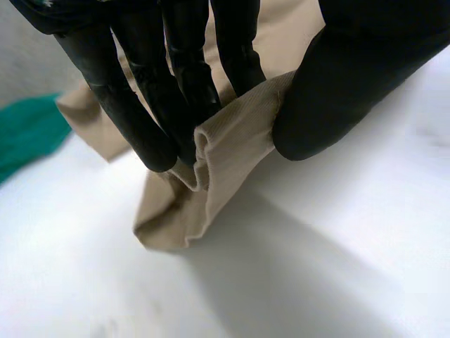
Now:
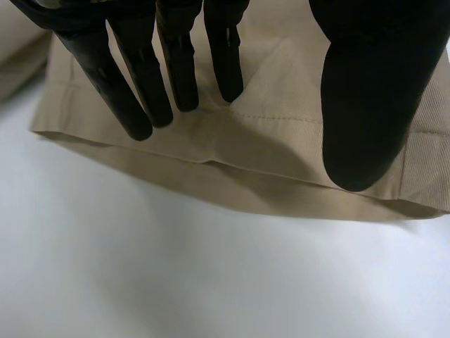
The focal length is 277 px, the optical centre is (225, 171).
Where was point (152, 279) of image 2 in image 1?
out of view
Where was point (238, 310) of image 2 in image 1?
out of view
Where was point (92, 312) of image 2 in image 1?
out of view
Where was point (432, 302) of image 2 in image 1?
out of view
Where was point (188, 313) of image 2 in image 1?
out of view
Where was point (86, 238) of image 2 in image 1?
out of view
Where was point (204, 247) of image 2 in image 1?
out of view
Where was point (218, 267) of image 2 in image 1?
out of view
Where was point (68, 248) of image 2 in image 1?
out of view
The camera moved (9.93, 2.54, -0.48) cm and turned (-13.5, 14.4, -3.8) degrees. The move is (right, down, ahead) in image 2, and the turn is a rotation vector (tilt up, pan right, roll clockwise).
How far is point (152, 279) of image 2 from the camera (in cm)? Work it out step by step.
Same point in image 1: out of view, so can't triangulate
Estimated depth: about 15.1 cm
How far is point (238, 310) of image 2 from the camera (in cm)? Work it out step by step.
Same point in image 1: out of view, so can't triangulate
Estimated depth: about 13.8 cm
